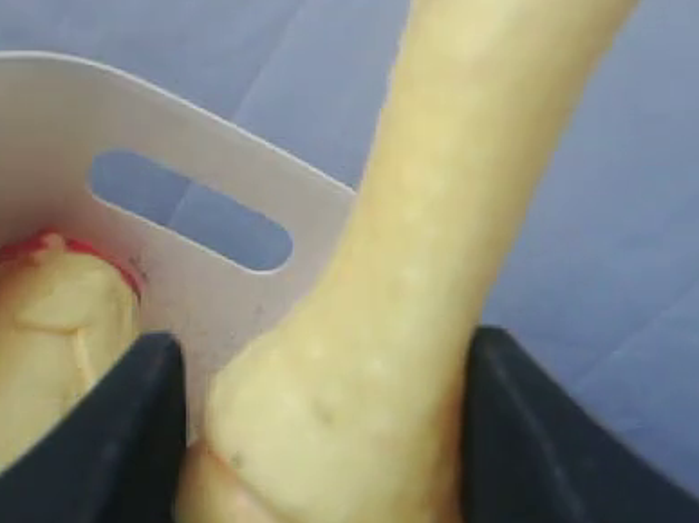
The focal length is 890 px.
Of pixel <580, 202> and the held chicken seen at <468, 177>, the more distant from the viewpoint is pixel <580, 202>.
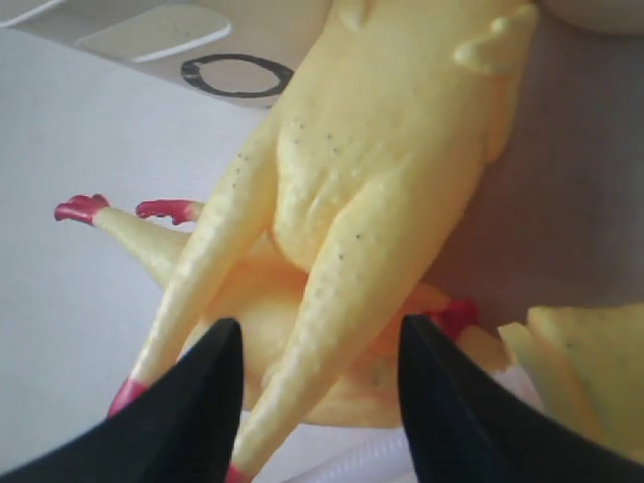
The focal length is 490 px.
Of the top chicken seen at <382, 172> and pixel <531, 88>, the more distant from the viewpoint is pixel <531, 88>.
